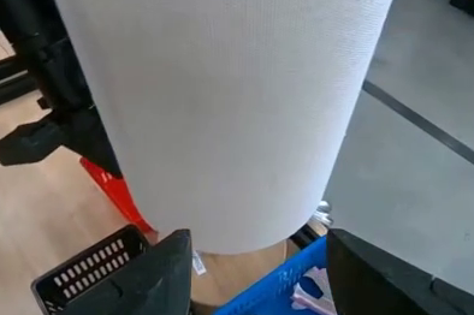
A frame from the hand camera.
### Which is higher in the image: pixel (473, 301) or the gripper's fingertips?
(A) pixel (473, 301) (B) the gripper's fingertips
(B) the gripper's fingertips

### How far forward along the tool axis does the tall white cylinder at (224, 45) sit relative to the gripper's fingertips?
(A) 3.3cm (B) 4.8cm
(B) 4.8cm

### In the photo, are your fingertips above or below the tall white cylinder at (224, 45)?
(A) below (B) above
(A) below

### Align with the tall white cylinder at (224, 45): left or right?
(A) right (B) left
(B) left

